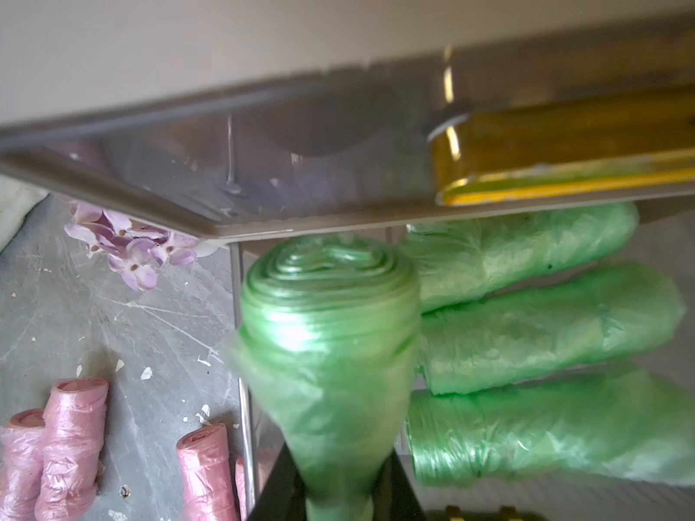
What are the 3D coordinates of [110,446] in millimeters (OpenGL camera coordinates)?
(-223, -162, -261)

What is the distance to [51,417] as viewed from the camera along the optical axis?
23.2 centimetres

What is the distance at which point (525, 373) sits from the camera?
0.13 meters

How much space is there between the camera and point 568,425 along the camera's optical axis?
123 mm

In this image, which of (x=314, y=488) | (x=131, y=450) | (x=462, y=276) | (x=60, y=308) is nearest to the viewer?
(x=314, y=488)

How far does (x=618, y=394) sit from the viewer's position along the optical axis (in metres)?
0.12

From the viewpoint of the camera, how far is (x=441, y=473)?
4.98 inches

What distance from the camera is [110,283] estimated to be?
0.28 metres

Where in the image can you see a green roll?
(330, 344)

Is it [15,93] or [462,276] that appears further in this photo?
[462,276]

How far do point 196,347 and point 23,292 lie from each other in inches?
7.89

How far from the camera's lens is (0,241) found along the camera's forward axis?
0.923 ft

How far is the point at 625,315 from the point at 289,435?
0.14 metres

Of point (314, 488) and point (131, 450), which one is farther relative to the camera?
point (131, 450)

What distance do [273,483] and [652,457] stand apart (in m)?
0.14

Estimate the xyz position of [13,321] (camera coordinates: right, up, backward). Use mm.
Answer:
(-344, -58, -282)

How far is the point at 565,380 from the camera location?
13.3cm
